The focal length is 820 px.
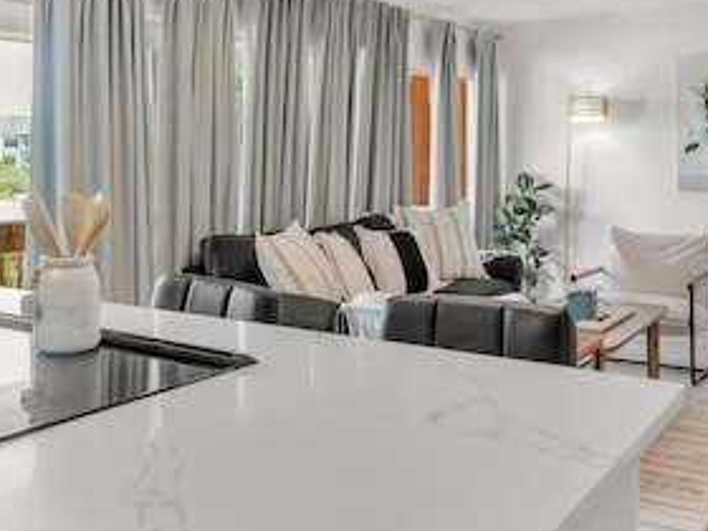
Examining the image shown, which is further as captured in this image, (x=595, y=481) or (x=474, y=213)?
(x=474, y=213)

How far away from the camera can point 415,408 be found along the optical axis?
1.25 meters

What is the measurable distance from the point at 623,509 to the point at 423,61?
5.29 m

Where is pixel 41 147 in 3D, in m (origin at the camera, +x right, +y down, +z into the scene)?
(-1.26, -0.48, 3.28)

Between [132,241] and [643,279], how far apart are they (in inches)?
123

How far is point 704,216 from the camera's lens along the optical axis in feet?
19.7

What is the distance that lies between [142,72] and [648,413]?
9.65 feet

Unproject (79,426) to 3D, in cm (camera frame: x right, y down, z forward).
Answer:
(-38, 21, 116)

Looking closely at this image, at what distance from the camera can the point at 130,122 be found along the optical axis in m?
3.54

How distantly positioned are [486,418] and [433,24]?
17.4 ft

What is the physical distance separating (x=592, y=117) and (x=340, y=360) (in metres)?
5.24

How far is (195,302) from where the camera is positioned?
98.7 inches

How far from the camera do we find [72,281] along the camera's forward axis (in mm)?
1562

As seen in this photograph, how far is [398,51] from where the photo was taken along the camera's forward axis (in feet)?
18.0

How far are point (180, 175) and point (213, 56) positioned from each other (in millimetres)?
644

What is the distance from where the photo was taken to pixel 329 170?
4.92 meters

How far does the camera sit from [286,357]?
1.57 m

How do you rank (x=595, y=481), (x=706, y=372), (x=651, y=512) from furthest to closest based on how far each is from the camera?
(x=706, y=372) → (x=651, y=512) → (x=595, y=481)

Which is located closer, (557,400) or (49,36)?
(557,400)

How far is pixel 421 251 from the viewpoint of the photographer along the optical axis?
5.09 m

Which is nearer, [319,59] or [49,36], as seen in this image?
[49,36]

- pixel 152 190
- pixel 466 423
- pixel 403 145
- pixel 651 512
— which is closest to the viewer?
pixel 466 423

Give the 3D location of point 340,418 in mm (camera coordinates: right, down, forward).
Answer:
(-20, 212, 1203)
